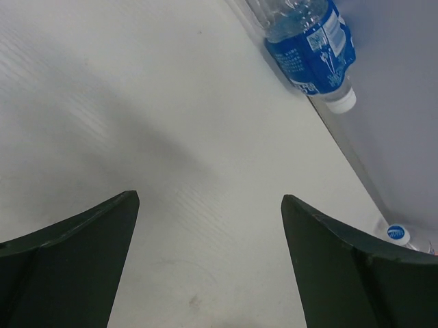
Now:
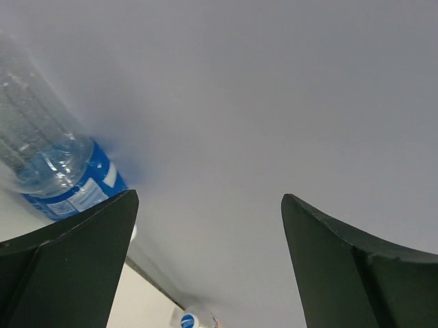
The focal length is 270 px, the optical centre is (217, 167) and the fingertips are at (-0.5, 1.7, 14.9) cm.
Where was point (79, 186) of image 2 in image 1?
[320, 23]
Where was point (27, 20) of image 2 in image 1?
out of view
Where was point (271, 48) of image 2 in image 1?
out of view
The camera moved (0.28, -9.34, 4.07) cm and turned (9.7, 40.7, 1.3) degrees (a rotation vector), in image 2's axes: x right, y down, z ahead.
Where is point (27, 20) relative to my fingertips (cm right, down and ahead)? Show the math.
Same point in image 1: out of view, so can't triangulate
Depth ≈ 15.0 cm
Right of the camera ≈ -10.7 cm
Down from the camera ≈ -8.3 cm
From the fingertips = (right, down, depth) - fingertips = (-10.7, -8.3, 15.0) - (-0.5, 1.7, 14.9) = (-10.2, -10.0, 0.1) cm
Between the fingers? no
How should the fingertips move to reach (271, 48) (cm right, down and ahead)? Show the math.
Same point in image 1: out of view, so can't triangulate
Depth ≈ 13.2 cm
Right of the camera = (x - centre x) · depth / focal length = (271 - 217) · 13.2 / 270 = 2.6 cm
Down from the camera = (y - centre y) · depth / focal length = (48 - 167) · 13.2 / 270 = -5.8 cm
From the fingertips = (right, down, depth) - fingertips = (2.6, -5.8, 13.2) - (-0.5, 1.7, 14.9) = (3.1, -7.5, -1.7) cm
Between the fingers? no
